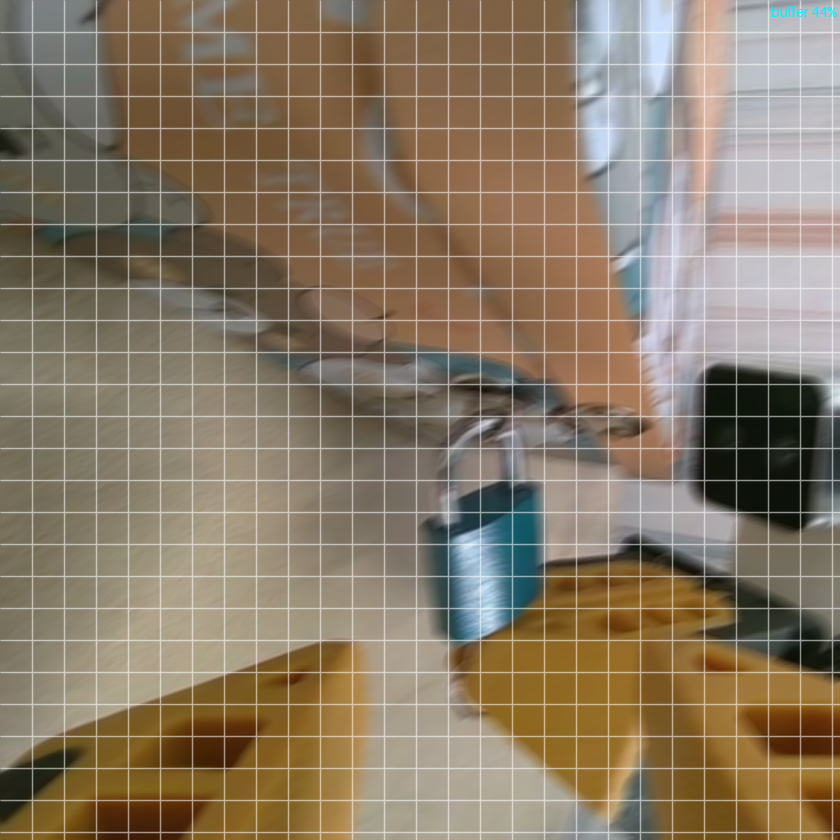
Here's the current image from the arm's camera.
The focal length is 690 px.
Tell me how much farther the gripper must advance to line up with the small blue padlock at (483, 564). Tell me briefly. About 0.030 m.
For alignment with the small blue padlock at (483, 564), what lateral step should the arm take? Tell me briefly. About 0.002 m to the left, I think.
